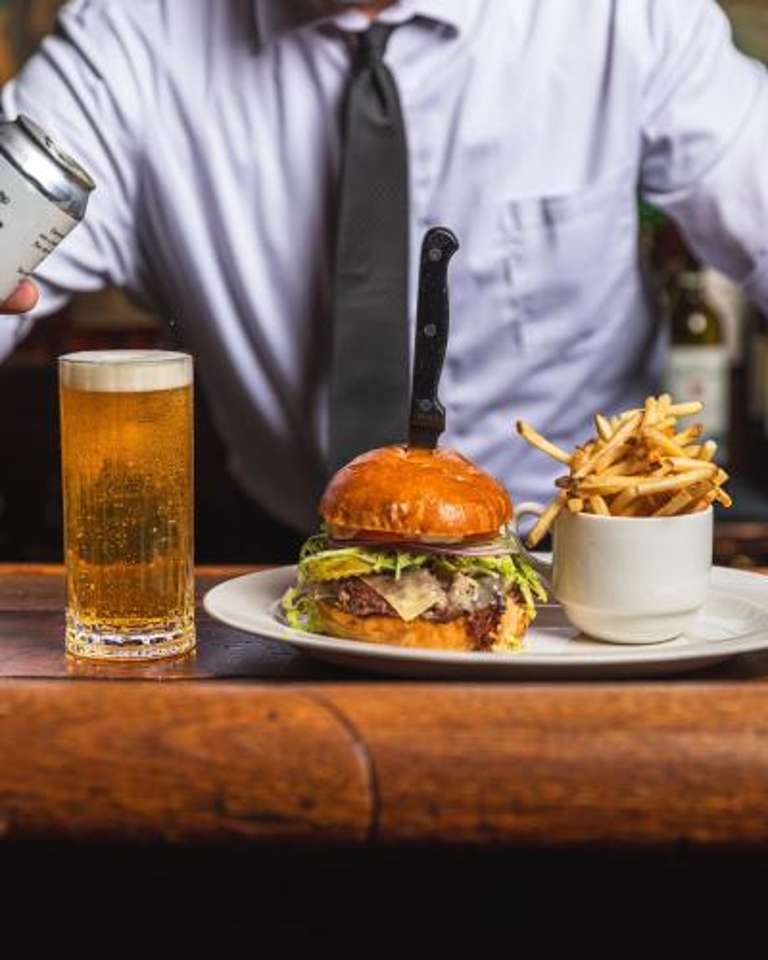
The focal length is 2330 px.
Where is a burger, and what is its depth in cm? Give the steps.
Position in the image: (415, 557)
Edges: (306, 542), (536, 575)
Size in pixels = √((536 - 306)² + (575 - 542)²) = 232 px
True size ≈ 11.7 cm
Depth = focal length × true size / size in pixels = 2330 × 11.7 / 232 = 117.5 cm
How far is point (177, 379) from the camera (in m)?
1.175
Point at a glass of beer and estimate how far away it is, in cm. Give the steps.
Position in the image: (129, 504)
Edges: (125, 350), (129, 657)
Size in pixels = √((129 - 125)² + (657 - 350)²) = 307 px
True size ≈ 15.6 cm
Depth = focal length × true size / size in pixels = 2330 × 15.6 / 307 = 118.4 cm
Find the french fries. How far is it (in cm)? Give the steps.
Position in the image: (634, 467)
Edges: (555, 480), (715, 452)
Size in pixels = √((715 - 555)² + (480 - 452)²) = 162 px
True size ≈ 8.2 cm
Depth = focal length × true size / size in pixels = 2330 × 8.2 / 162 = 117.9 cm
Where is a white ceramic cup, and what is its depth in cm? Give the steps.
Position in the image: (628, 573)
Edges: (530, 559), (709, 582)
Size in pixels = √((709 - 530)² + (582 - 559)²) = 180 px
True size ≈ 9.1 cm
Depth = focal length × true size / size in pixels = 2330 × 9.1 / 180 = 117.8 cm
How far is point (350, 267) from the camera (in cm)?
183.2
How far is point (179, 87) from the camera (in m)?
1.929
